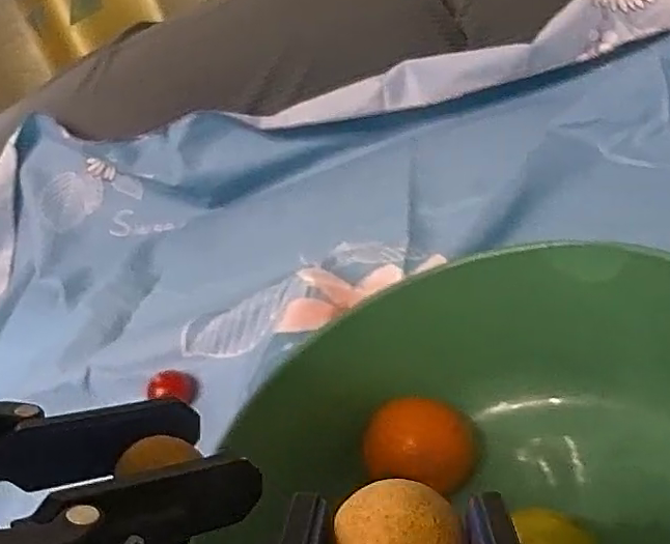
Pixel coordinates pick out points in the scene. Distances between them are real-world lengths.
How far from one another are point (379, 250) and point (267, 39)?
33.0cm

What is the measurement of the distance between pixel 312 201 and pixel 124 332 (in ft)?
0.652

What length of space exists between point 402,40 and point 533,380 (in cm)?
45.1

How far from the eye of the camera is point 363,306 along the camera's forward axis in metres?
0.263

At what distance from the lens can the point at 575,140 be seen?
16.94 inches

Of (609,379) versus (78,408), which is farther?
(78,408)

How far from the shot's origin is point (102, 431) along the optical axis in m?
0.153

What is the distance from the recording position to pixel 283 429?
248 mm

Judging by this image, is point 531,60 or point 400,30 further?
point 400,30

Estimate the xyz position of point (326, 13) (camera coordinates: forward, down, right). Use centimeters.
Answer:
(62.5, -26.8, -1.3)

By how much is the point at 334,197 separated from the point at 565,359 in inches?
13.03

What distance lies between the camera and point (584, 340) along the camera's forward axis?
0.245 metres

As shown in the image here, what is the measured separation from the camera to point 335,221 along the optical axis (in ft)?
1.681

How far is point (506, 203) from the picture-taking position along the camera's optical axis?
398mm

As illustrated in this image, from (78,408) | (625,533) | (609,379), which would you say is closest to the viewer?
(625,533)

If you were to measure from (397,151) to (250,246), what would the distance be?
15.9 cm

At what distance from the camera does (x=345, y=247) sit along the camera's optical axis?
46.7cm

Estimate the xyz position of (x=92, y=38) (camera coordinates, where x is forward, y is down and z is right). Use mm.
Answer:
(1032, -422, -434)

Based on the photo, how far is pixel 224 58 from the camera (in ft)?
2.120

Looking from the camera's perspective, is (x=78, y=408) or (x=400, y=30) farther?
(x=400, y=30)

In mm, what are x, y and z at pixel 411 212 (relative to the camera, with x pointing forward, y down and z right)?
(460, -43, 55)

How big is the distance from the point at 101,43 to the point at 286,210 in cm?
70.0

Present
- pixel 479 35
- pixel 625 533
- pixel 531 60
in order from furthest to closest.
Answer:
pixel 479 35 → pixel 531 60 → pixel 625 533
